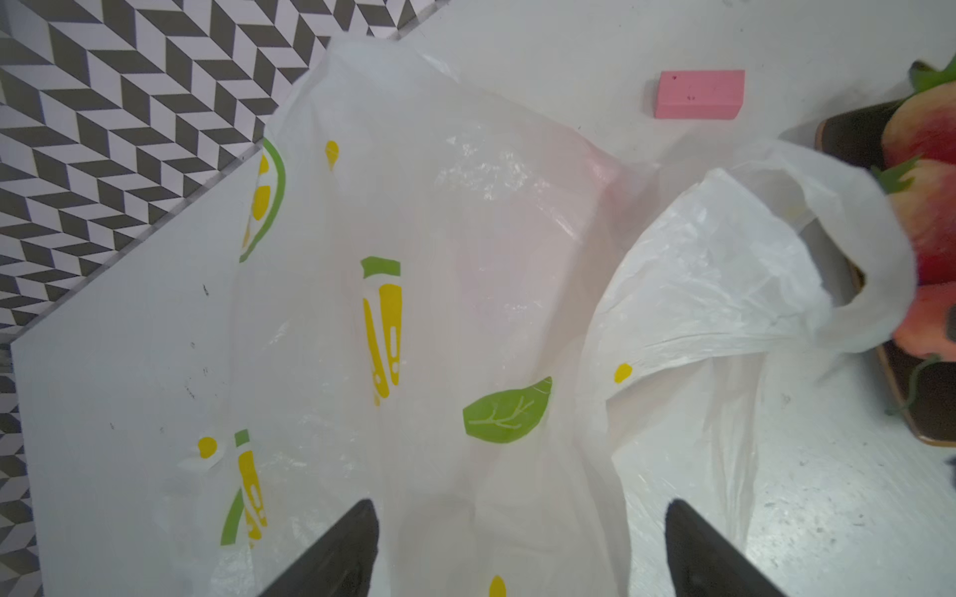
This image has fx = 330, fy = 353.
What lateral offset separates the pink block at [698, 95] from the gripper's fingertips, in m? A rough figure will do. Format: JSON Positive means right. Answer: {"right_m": 0.16}
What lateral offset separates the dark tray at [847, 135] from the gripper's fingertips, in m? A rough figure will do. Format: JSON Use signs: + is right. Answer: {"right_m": 0.24}
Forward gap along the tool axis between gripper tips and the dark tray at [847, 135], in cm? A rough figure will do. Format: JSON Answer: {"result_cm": 20}
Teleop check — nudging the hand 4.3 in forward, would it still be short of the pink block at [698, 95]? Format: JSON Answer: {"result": true}
